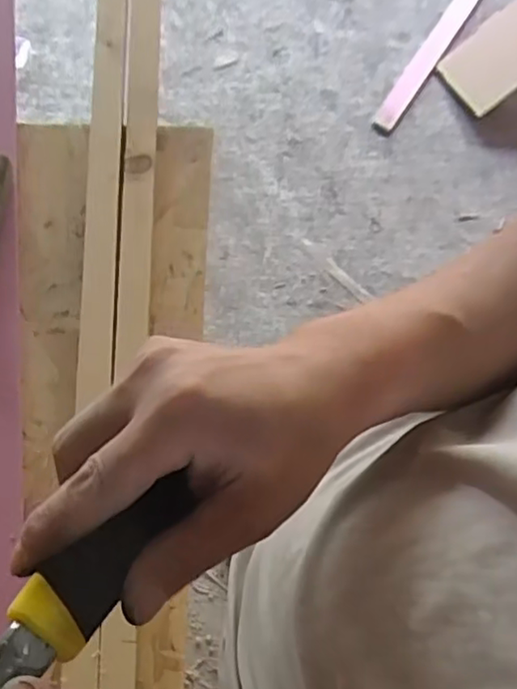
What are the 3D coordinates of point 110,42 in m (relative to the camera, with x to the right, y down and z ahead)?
(-0.155, -0.282, 0.721)

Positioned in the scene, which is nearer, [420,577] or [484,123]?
[420,577]

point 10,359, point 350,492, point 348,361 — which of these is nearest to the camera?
point 348,361

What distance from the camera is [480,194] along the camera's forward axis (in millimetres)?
1764

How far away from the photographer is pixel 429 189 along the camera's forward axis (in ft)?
5.778

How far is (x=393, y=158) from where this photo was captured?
179.0 cm

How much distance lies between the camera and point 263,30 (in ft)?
6.397

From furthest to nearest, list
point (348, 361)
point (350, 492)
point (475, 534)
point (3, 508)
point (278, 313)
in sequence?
point (278, 313) → point (3, 508) → point (350, 492) → point (348, 361) → point (475, 534)

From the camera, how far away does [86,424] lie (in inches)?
8.97

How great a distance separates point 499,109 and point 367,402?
1698mm

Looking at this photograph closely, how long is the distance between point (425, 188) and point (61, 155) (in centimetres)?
124.7

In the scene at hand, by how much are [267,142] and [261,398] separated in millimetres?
1634

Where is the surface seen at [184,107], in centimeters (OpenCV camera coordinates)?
(-20.7, -56.5, 184.3)

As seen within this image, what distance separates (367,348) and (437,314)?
3.7 cm

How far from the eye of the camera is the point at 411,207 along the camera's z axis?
1.739 m

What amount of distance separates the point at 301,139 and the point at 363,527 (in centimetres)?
161.5

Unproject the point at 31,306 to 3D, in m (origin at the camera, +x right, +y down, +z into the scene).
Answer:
(-0.211, -0.032, 0.591)

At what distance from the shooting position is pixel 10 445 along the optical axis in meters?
0.525

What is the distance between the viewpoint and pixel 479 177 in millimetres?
1773

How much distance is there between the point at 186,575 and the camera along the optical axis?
8.53 inches

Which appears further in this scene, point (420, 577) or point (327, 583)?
point (327, 583)

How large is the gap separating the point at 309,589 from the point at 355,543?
1.18 inches

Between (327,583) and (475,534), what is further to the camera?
(327,583)
